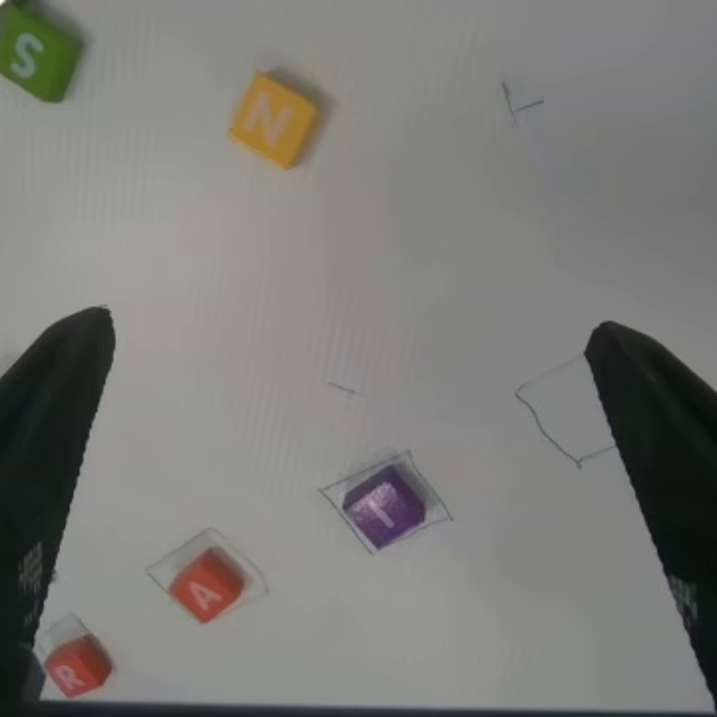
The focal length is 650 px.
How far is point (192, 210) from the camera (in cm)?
30.3
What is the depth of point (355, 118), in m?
0.28
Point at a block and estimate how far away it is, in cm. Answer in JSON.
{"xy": [275, 116], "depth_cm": 26.7}
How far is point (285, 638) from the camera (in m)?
0.38
